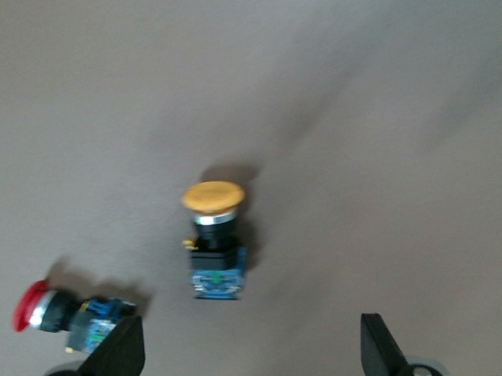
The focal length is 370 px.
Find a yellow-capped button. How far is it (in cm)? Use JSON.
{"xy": [211, 197], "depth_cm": 23.5}
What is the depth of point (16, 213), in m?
0.27
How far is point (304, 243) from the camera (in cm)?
27.4
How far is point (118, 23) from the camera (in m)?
0.23
